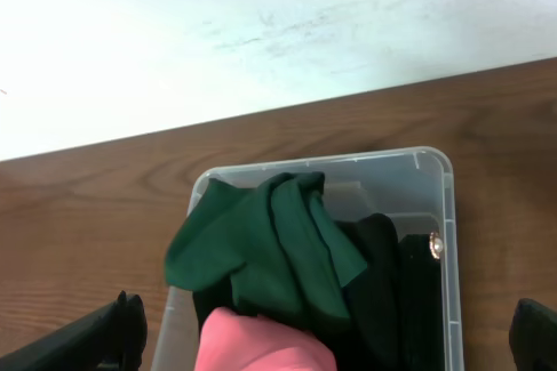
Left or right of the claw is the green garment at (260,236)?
left
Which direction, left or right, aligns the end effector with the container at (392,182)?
right
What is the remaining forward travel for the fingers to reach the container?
11.9 inches
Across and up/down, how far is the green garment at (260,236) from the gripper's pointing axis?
left by 2.3 inches, then down by 3.9 inches
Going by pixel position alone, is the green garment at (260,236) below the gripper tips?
no
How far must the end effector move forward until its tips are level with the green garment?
8.0 inches
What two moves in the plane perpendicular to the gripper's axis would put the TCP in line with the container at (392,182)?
right by 2.7 inches, then down by 3.5 inches
